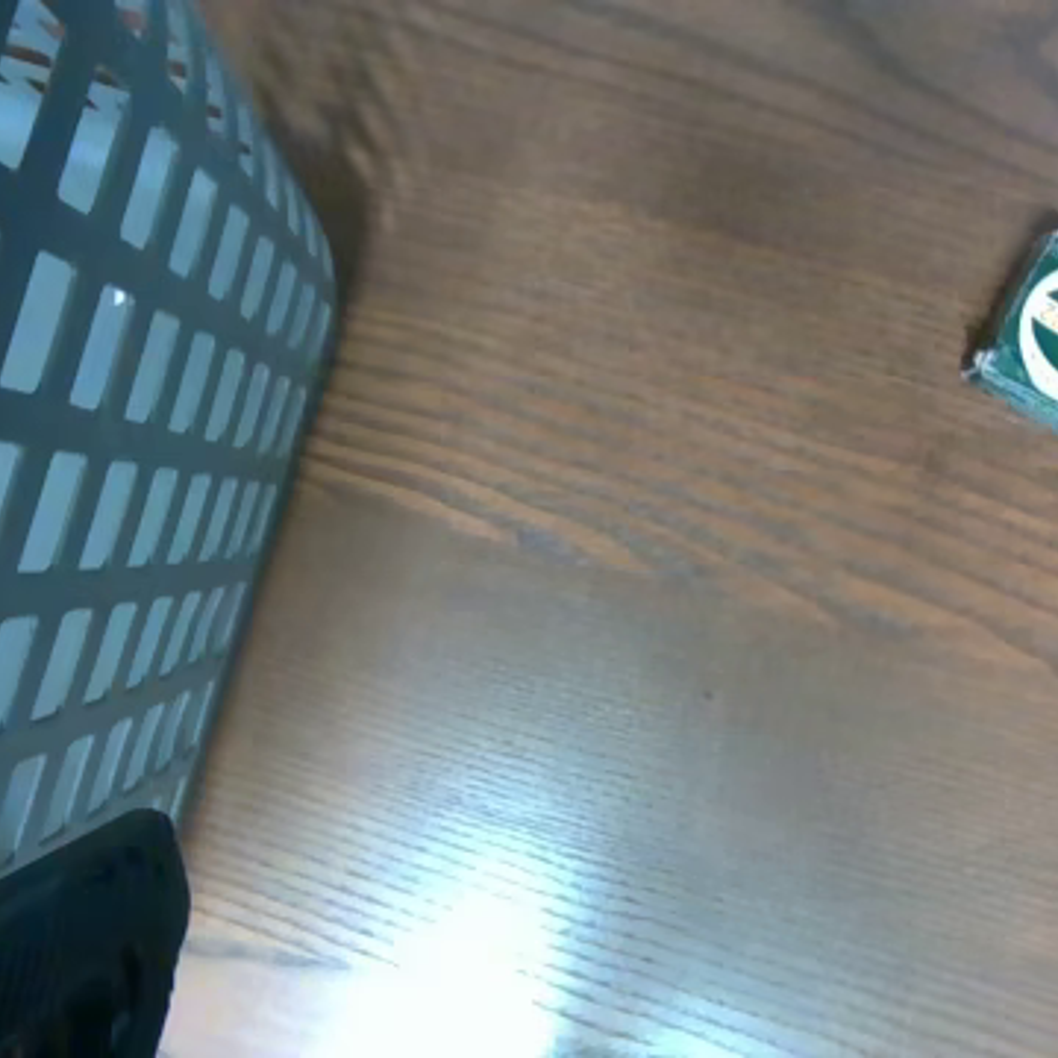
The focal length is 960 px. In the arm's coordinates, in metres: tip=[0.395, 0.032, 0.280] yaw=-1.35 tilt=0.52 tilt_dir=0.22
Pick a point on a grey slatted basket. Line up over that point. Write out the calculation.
Grey slatted basket: at (13, 268)
Where the gripper would land: (634, 663)
Error right in the picture ≈ -0.110 m
Error up in the picture ≈ 0.084 m
Picture right, in the arm's axes = (cos(yaw), sin(yaw)) = (cos(-1.35), sin(-1.35)) = (0.219, -0.976)
Picture up, in the arm's axes = (-sin(yaw), cos(yaw)) = (0.976, 0.219)
Move = error right · picture right + error up · picture up = -0.110 · (0.219, -0.976) + 0.084 · (0.976, 0.219) = (0.058, 0.126) m
Goal = tip + move = (0.395, 0.032) + (0.058, 0.126) = (0.453, 0.158) m
Length of the move = √(0.058² + 0.126²) = 0.139 m
Lined up already (within 0.02 m)? 0.139 ≥ 0.02, so no
